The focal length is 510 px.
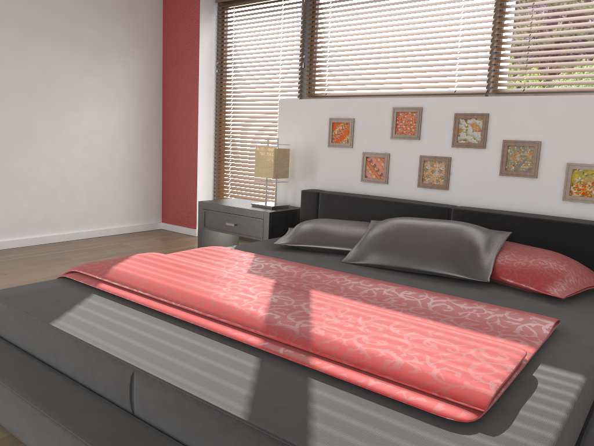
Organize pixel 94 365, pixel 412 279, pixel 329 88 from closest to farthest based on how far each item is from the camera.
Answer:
pixel 94 365 → pixel 412 279 → pixel 329 88

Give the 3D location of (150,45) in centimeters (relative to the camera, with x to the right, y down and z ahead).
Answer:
(-132, -160, 464)

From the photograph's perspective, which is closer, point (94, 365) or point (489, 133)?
point (94, 365)

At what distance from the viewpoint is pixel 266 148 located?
3.58 meters

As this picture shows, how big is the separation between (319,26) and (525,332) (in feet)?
10.00

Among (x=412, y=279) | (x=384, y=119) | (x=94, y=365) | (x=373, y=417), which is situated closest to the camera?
(x=373, y=417)

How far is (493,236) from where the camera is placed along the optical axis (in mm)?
2443

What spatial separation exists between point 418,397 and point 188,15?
4171 millimetres

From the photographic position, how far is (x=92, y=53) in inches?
166

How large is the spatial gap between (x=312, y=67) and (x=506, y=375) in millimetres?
3155

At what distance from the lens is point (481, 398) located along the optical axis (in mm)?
1155

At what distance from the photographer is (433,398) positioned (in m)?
1.18

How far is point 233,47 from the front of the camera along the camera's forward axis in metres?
4.53

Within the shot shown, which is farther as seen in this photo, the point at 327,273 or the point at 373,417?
the point at 327,273

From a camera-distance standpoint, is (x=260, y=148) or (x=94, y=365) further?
(x=260, y=148)

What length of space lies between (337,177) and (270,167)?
1.56 feet

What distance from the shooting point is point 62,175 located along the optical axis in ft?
13.6

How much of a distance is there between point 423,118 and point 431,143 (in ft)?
0.53

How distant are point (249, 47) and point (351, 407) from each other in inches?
150

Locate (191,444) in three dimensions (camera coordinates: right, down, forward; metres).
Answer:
(-0.24, 0.51, 1.19)

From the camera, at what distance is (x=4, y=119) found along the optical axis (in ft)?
12.3

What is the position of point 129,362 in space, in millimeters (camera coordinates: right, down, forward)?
(-437, 363, 1338)

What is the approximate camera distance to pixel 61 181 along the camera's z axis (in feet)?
13.6
